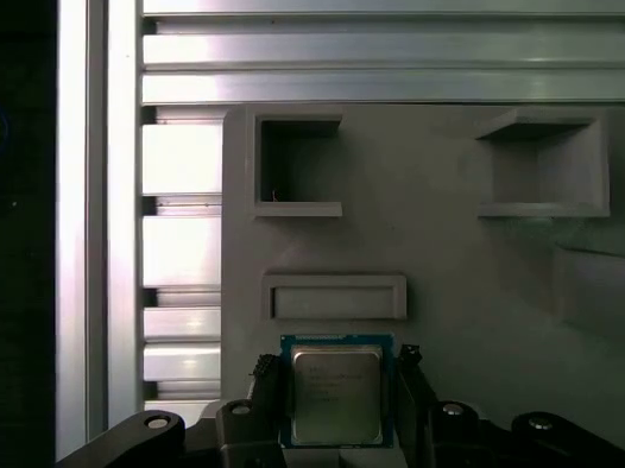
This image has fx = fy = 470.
* **the grey moulded tray near (543,153) grasp width:** 0.049 metres
